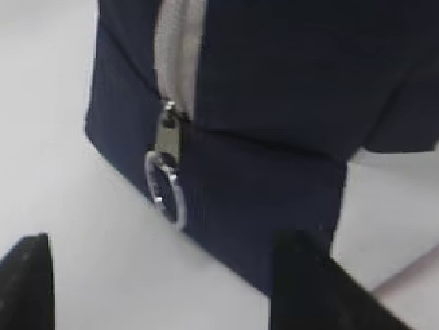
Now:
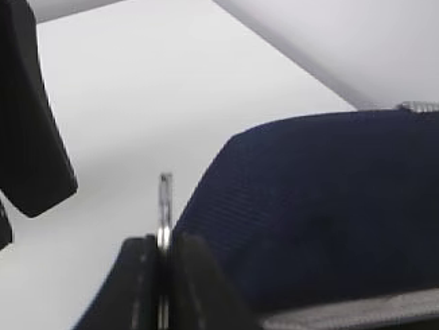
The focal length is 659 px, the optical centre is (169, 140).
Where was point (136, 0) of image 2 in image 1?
out of view
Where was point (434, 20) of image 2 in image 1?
out of view
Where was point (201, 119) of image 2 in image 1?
out of view
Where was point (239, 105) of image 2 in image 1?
out of view
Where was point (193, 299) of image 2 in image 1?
on the gripper
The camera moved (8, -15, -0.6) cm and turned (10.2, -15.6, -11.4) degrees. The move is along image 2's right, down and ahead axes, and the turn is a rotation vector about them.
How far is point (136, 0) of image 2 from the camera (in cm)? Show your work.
In image 1: out of view, so can't triangulate
Depth ≈ 82.6 cm
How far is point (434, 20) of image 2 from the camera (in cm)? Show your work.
In image 1: out of view, so can't triangulate
Depth ≈ 56.2 cm
